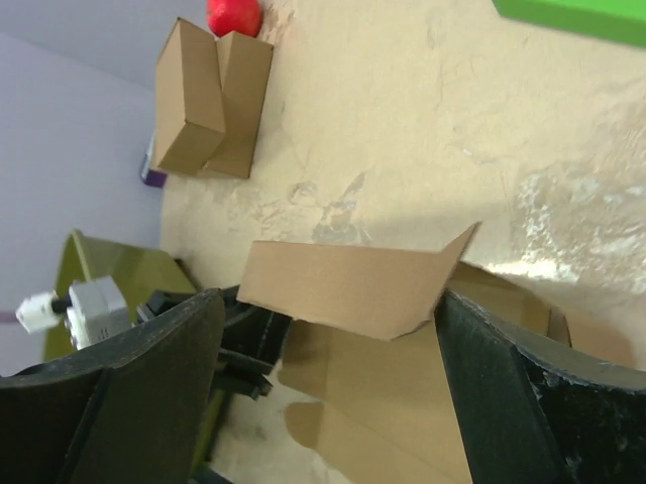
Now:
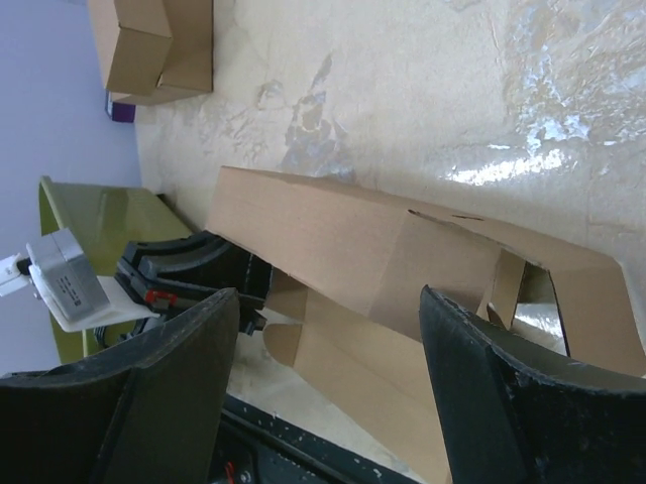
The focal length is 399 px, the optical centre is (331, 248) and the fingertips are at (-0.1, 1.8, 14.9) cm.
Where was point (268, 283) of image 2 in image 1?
[280, 350]
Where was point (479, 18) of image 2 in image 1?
[494, 174]
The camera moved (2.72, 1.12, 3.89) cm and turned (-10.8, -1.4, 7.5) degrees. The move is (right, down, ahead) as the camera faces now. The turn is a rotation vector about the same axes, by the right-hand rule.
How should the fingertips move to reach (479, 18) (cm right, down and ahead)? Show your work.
Same point in image 1: (494, 174)
Lens distortion: small
Corrected for the turn = (494, 174) rotated by (10.8, 1.4, -7.5) degrees = (499, 68)
Shift in y = 68 - 18 = 50 px
Pixels from centre = 68 - 248 = -180 px
Depth = (focal length * move down - pixels from centre * move ahead) / shift = (399 * 1.12 - (-180) * 3.89) / 50 = (446.88 - (-700.2)) / 50 = 1147.08 / 50 = 22.9 cm
Right of the camera: about 8.7 cm
Down from the camera: about -13.4 cm
Offset = (right, down, depth) - fingertips = (8.7, -13.4, 22.9) - (-0.1, 1.8, 14.9) = (8.8, -15.2, 8.0) cm
Between the fingers? no
